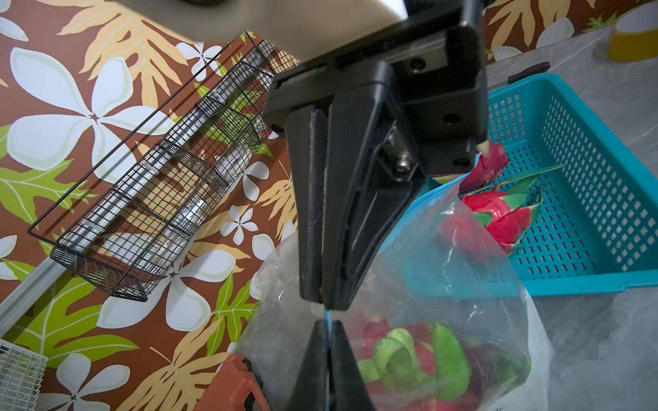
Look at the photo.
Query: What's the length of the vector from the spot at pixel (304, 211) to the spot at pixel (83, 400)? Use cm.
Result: 63.9 cm
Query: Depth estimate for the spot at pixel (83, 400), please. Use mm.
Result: 427 mm
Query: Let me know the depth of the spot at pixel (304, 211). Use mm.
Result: 100 mm
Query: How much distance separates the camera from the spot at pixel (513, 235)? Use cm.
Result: 33.1 cm
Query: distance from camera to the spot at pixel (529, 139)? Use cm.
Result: 45.3 cm
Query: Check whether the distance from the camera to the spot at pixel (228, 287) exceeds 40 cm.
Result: yes
